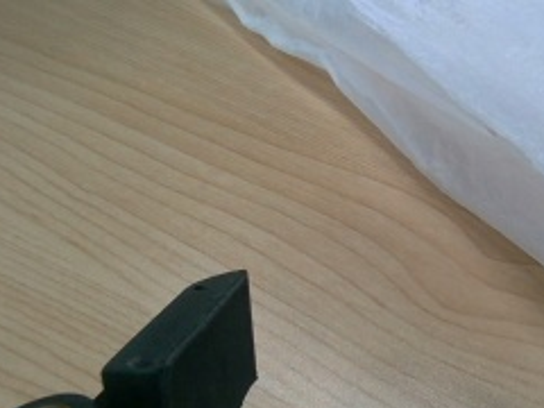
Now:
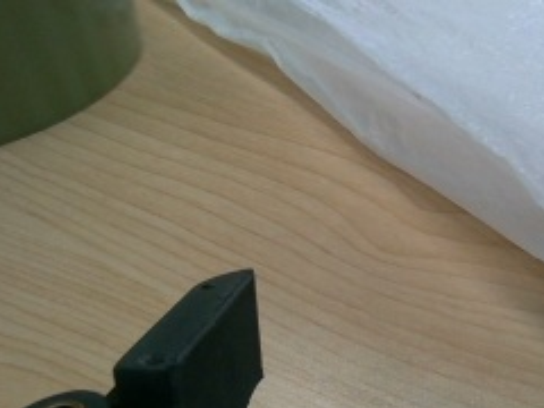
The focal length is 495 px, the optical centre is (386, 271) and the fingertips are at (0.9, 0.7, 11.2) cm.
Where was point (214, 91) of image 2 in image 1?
[265, 108]
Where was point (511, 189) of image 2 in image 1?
out of view
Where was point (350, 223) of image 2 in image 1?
[408, 271]
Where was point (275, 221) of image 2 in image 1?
[325, 264]
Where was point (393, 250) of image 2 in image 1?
[456, 307]
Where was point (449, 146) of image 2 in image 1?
[523, 184]
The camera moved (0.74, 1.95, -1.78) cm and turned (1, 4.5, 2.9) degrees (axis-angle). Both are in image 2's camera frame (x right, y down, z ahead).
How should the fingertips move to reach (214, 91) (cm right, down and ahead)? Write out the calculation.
Match in image 1: (265, 108)
Lens distortion: small
Corrected for the turn = (265, 108) rotated by (-1, -4.5, -2.9) degrees = (216, 121)
Shift in y = 121 - 91 = 30 px
Pixels from centre = 121 - 271 = -150 px
Depth = (focal length × move down - pixels from centre × move ahead) / shift = (495 × 1.95 - (-150) × (-1.78)) / 30 = (965.25 - 267) / 30 = 698.25 / 30 = 23.3 cm
Right of the camera = (x - centre x) × depth / focal length = (214 - 386) × 23.3 / 495 = -8.1 cm
Down from the camera = (y - centre y) × depth / focal length = (91 - 271) × 23.3 / 495 = -8.5 cm
Offset = (right, down, depth) - fingertips = (-8.1, -8.5, 23.3) - (0.9, 0.7, 11.2) = (-9.0, -9.2, 12.1) cm
Between the fingers? no
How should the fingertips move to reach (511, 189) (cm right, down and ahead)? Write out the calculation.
Match in image 1: out of view, so can't triangulate
Estimated depth ≈ 17.6 cm
Right of the camera = (x - centre x) × depth / focal length = (511 - 386) × 17.6 / 495 = 4.4 cm
Down from the camera = (y - centre y) × depth / focal length = (189 - 271) × 17.6 / 495 = -2.9 cm
Offset = (right, down, depth) - fingertips = (4.4, -2.9, 17.6) - (0.9, 0.7, 11.2) = (3.5, -3.6, 6.4) cm
Between the fingers? no
